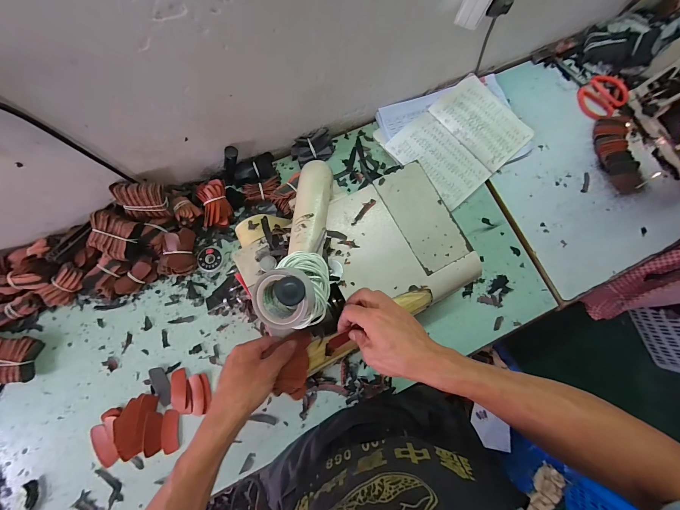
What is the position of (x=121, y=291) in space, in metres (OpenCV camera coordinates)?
(-0.404, 0.067, 0.533)

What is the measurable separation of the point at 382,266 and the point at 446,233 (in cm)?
11.9

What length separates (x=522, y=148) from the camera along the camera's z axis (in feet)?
2.053

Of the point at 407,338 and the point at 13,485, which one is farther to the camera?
the point at 13,485

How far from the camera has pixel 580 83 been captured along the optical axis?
0.675 metres

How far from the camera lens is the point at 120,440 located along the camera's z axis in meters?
0.481

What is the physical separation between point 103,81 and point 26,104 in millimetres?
83

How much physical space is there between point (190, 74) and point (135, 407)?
53.5 centimetres

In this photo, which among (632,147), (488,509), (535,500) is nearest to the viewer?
(488,509)

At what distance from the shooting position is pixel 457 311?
22.78 inches

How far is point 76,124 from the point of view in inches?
14.50

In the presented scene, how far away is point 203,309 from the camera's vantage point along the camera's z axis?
0.557 metres

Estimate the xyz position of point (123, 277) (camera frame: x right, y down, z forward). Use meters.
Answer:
(-0.402, 0.041, 0.535)

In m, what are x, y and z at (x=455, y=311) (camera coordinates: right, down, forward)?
(0.232, 0.113, 0.578)

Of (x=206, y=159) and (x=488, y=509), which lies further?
(x=206, y=159)

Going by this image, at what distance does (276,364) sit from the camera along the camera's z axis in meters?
0.368

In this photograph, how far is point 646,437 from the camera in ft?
0.822

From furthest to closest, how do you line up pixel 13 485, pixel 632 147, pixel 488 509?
1. pixel 632 147
2. pixel 13 485
3. pixel 488 509

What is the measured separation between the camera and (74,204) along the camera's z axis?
50.2 cm

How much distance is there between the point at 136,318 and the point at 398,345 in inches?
19.78

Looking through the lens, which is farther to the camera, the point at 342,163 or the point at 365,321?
the point at 342,163

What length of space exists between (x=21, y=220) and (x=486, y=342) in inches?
33.61

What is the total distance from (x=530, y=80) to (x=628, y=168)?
0.295 meters
